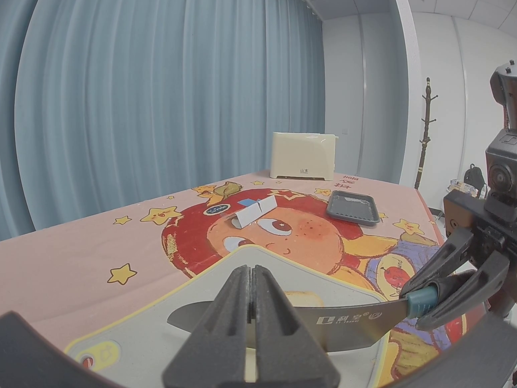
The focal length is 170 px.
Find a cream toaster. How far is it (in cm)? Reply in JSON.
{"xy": [302, 155], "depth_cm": 56.2}
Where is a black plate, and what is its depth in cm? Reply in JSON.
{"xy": [352, 206], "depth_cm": 35.5}
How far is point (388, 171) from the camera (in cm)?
218.5
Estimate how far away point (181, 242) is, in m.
0.246
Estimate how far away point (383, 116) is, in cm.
206.2
